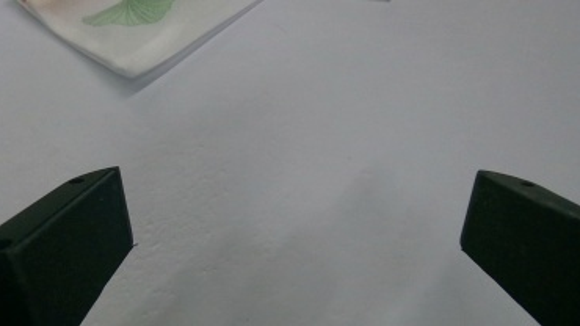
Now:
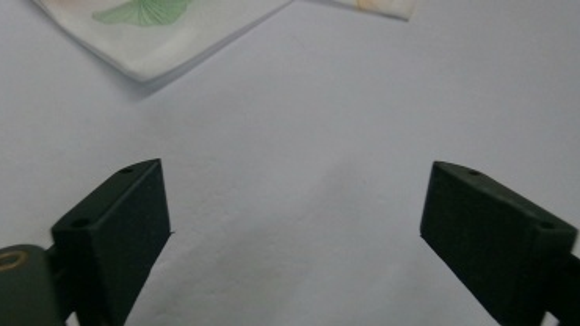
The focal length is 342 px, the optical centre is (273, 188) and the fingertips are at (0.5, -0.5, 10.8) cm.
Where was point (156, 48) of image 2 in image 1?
[143, 45]
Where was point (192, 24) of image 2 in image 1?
[177, 20]
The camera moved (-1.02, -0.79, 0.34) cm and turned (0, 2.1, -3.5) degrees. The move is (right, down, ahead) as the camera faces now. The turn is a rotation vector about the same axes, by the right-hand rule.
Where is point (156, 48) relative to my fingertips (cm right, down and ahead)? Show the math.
Same point in image 1: (143, 45)
Lens distortion: small
Corrected for the turn = (143, 45) rotated by (0, -2.1, 3.5) degrees = (138, 35)
Shift in x = 138 − 156 = -18 px
Pixels from centre = 138 − 273 = -135 px
Depth = (focal length × move right − pixels from centre × move ahead) ÷ shift = (342 × (-1.02) − (-135) × 0.34) ÷ (-18) = (-348.84 − (-45.9)) ÷ (-18) = -302.94 ÷ (-18) = 16.8 cm
Right of the camera = (x − centre x) × depth ÷ focal length = (156 − 273) × 16.8 ÷ 342 = -5.7 cm
Down from the camera = (y − centre y) × depth ÷ focal length = (48 − 188) × 16.8 ÷ 342 = -6.9 cm
From the fingertips = (right, down, depth) − fingertips = (-5.7, -6.9, 16.8) − (0.5, -0.5, 10.8) = (-6.2, -6.4, 6.0) cm
Is that point where the fingertips would close? no
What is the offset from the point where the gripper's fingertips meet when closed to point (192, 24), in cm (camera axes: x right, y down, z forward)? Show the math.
Same point in image 1: (177, 20)
Lens distortion: small
Corrected for the turn = (177, 20) rotated by (0, -2.1, 3.5) degrees = (174, 12)
Shift in x = 174 − 192 = -18 px
Pixels from centre = 174 − 273 = -99 px
Depth = (focal length × move right − pixels from centre × move ahead) ÷ shift = (342 × (-1.02) − (-99) × 0.34) ÷ (-18) = (-348.84 − (-33.66)) ÷ (-18) = -315.18 ÷ (-18) = 17.5 cm
Right of the camera = (x − centre x) × depth ÷ focal length = (192 − 273) × 17.5 ÷ 342 = -4.1 cm
Down from the camera = (y − centre y) × depth ÷ focal length = (24 − 188) × 17.5 ÷ 342 = -8.4 cm
From the fingertips = (right, down, depth) − fingertips = (-4.1, -8.4, 17.5) − (0.5, -0.5, 10.8) = (-4.6, -7.9, 6.7) cm
Is that point where the fingertips would close? no
